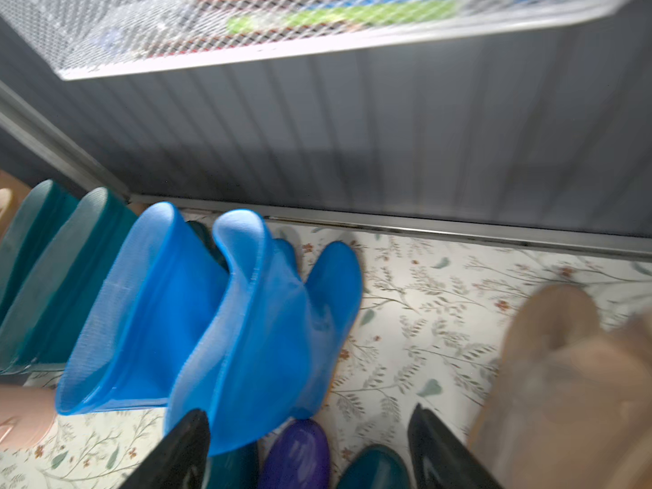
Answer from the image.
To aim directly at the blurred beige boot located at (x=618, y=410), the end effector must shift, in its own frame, down.
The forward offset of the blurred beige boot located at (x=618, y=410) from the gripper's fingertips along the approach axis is 4.1 cm.
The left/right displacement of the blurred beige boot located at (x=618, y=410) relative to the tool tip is 15.2 cm right.
